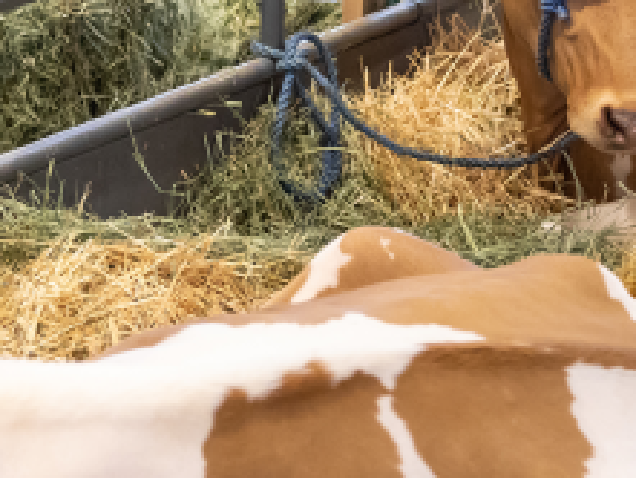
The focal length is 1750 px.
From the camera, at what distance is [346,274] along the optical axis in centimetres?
270

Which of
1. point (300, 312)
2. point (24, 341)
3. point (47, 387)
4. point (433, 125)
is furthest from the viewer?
point (433, 125)

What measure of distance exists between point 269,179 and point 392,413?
7.49 feet

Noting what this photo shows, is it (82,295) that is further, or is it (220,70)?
(220,70)

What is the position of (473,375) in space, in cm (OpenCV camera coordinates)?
(18, 16, 207)

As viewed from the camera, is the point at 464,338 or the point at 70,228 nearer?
the point at 464,338

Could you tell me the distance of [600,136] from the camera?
11.1 ft

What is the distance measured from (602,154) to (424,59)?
1.04 metres

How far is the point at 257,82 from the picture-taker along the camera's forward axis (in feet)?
14.3

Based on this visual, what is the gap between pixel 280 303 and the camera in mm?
2644

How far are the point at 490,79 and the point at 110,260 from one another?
1.54 m

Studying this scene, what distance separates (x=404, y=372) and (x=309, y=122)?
7.95 ft

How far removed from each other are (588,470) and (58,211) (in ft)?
6.20

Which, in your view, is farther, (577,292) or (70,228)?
(70,228)

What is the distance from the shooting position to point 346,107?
412 centimetres

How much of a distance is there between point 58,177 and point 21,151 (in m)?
0.12

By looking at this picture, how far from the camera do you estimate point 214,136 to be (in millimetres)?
4315

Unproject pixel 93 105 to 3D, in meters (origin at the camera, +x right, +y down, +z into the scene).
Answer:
(-0.58, -0.35, 4.57)

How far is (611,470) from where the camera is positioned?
2.08 metres

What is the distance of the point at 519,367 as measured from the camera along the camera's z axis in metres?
2.10

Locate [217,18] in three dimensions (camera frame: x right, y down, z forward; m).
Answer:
(-0.28, -0.61, 4.85)

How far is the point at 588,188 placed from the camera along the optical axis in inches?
157

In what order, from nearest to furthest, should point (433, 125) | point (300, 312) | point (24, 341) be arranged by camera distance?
point (300, 312) < point (24, 341) < point (433, 125)
